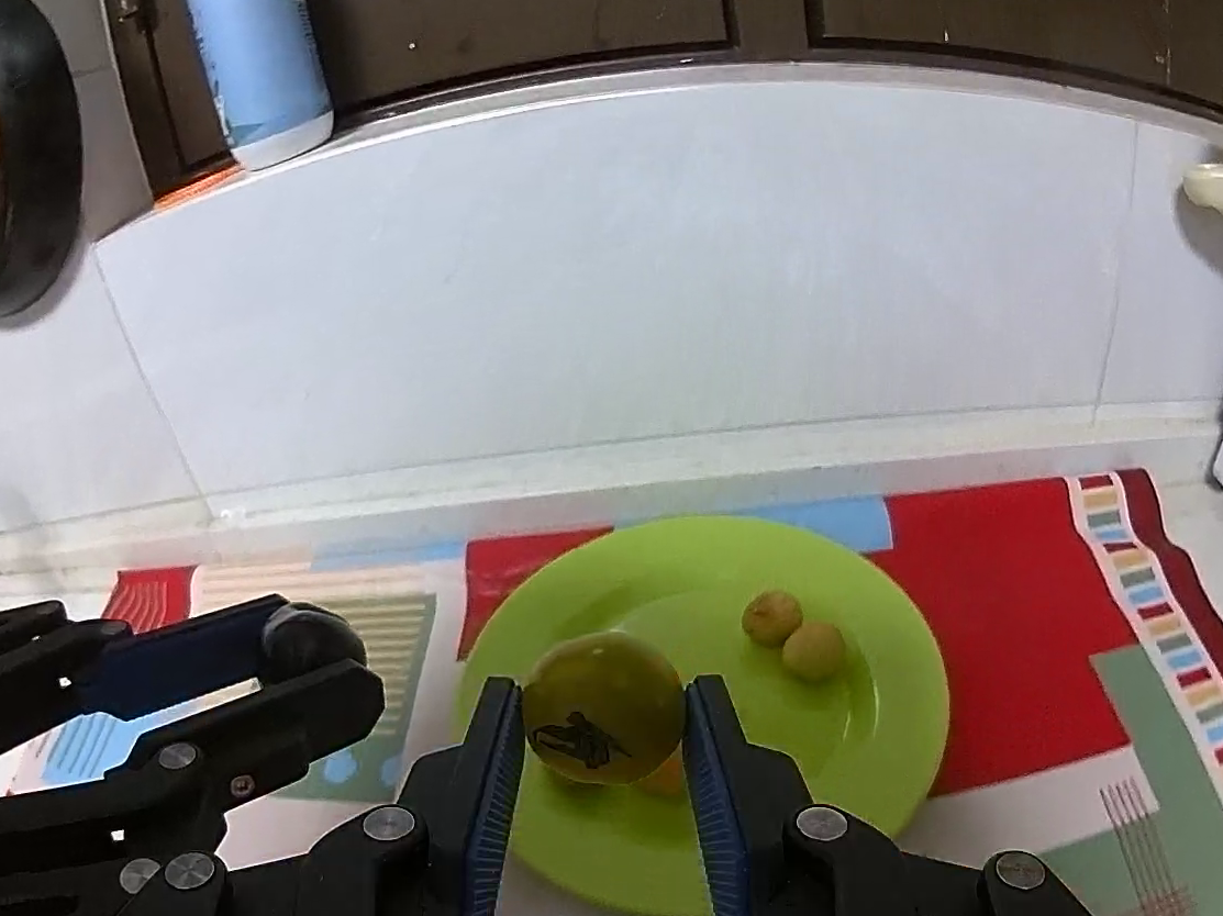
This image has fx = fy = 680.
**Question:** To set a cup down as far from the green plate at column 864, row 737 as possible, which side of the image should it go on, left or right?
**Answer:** left

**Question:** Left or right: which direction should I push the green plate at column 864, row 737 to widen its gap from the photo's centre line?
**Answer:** right

